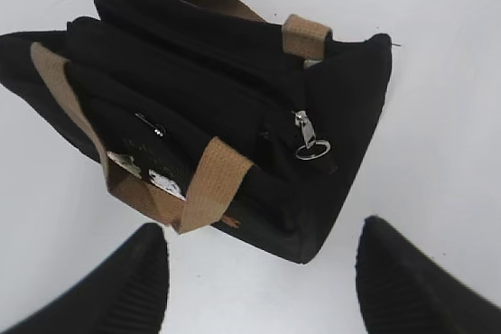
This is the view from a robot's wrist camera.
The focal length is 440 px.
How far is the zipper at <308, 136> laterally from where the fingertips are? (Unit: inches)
right 1.1
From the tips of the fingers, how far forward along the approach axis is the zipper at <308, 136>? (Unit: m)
0.140
